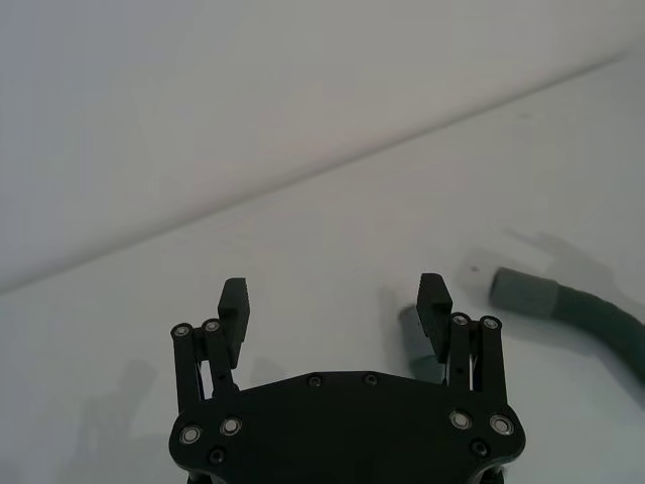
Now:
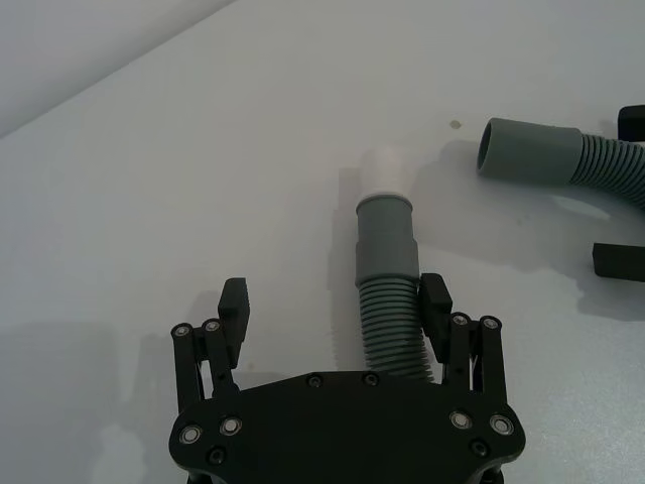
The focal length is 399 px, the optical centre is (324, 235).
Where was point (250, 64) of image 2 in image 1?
[373, 231]
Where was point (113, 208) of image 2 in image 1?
[287, 304]
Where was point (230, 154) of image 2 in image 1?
[360, 284]
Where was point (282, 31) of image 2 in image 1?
[394, 214]
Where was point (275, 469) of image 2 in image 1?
on the gripper
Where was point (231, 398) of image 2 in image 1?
on the gripper
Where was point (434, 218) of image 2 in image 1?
hidden
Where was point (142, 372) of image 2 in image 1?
hidden
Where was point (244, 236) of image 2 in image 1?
[368, 335]
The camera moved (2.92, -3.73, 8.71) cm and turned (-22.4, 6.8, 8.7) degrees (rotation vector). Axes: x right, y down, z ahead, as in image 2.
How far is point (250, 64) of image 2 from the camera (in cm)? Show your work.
Same point in image 1: (373, 231)
Lens distortion: small
With the camera's turn undone = (373, 231) rotated by (22.4, -6.8, -8.7) degrees = (313, 62)
Shift in x = 313 − 250 = 63 px
Pixels from centre = 313 − 324 = -11 px
Depth = (focal length × move right − pixels from centre × move ahead) / shift = (399 × 2.92 − (-11) × 8.71) / 63 = (1165.08 − (-95.81)) / 63 = 1260.89 / 63 = 20.0 cm
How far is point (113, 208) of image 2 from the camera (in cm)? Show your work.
Same point in image 1: (287, 304)
Lens distortion: small
With the camera's turn undone = (287, 304) rotated by (22.4, -6.8, -8.7) degrees = (237, 155)
Shift in x = 237 − 113 = 124 px
Pixels from centre = 237 − 324 = -87 px
Depth = (focal length × move right − pixels from centre × move ahead) / shift = (399 × 2.92 − (-87) × 8.71) / 124 = (1165.08 − (-757.77)) / 124 = 1922.85 / 124 = 15.5 cm
